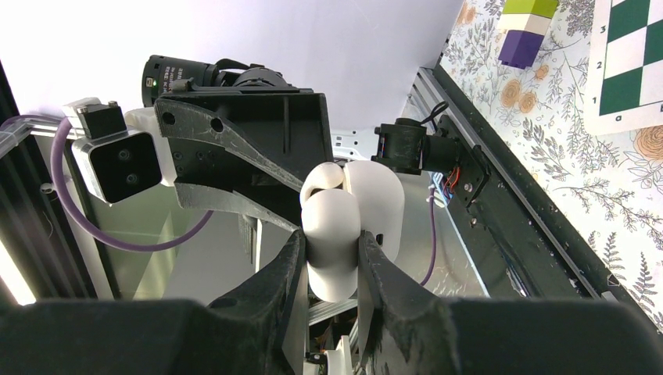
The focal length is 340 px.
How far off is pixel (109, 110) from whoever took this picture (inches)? I'd say 8.3 inches.
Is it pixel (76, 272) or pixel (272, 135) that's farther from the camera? That would be pixel (76, 272).
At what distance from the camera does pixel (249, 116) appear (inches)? That's 8.2 inches.
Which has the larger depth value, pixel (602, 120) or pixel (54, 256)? Pixel (54, 256) is the more distant one.
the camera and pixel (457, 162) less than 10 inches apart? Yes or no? No
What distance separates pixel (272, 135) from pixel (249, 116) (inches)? They're about 0.9 inches apart.
